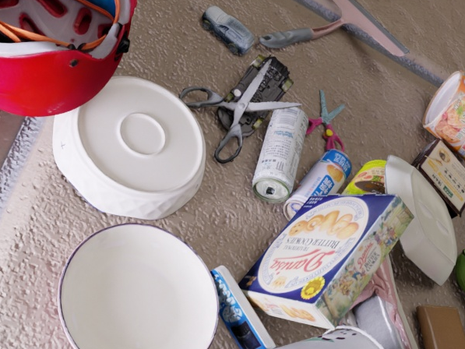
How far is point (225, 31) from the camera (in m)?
1.10
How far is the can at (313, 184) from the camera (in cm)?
106.3
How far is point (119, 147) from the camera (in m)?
0.90
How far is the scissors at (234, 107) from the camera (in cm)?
102.8
